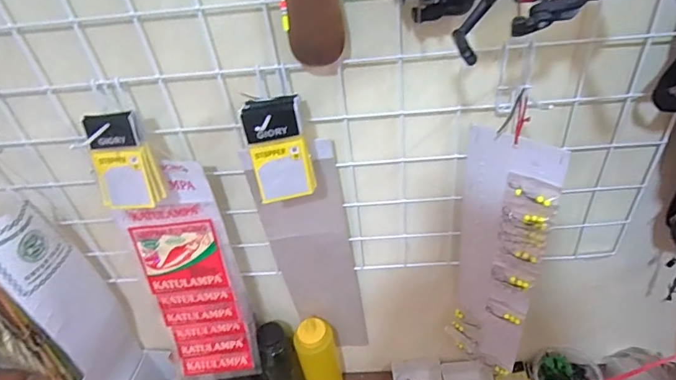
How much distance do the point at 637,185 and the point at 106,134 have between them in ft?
1.891

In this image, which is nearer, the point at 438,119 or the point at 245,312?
the point at 438,119

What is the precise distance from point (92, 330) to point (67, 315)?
2.16 inches

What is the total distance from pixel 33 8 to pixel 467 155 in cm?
44.7

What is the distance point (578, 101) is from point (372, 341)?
48.3 centimetres

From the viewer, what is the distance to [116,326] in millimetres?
655

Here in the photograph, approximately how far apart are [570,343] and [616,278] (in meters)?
0.159

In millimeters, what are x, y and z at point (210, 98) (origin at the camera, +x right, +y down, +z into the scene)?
(-131, -94, 459)

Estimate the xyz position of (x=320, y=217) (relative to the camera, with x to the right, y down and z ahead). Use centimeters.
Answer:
(-2.0, 3.3, 52.8)

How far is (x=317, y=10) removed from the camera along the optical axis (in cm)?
37.8

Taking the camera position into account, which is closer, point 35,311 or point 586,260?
point 35,311

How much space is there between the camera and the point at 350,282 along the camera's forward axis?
62.6 cm

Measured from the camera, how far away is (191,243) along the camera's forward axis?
1.747 feet

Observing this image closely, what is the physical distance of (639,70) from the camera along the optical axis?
0.410 meters

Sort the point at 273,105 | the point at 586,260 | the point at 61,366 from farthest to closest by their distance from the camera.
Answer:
the point at 61,366
the point at 586,260
the point at 273,105

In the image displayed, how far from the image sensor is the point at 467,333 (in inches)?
25.17

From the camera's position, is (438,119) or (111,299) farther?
(111,299)

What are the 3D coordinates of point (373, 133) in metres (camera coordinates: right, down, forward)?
(0.038, -0.061, 0.474)

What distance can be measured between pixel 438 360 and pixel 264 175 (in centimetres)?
49.8

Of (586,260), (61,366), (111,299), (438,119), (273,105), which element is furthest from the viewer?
(61,366)

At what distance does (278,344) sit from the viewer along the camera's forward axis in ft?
2.152

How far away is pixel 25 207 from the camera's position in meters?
0.508

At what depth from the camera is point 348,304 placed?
2.188 feet
